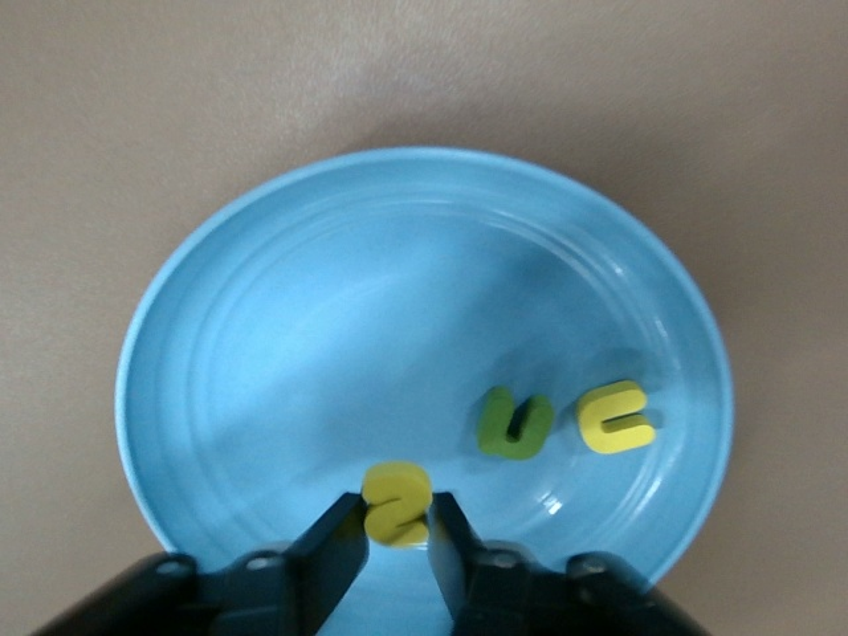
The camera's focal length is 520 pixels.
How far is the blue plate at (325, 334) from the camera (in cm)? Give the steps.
True size ≈ 18.2 cm
Edge pixels: (121, 354), (728, 368)
Apparent size = sqrt((728 - 121)^2 + (368 - 354)^2) = 607 px
Depth = focal length * true size / apparent size = 520 * 18.2 / 607 = 15.6 cm
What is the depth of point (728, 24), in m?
0.141
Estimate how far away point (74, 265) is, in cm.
16.8
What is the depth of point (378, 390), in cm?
18.0
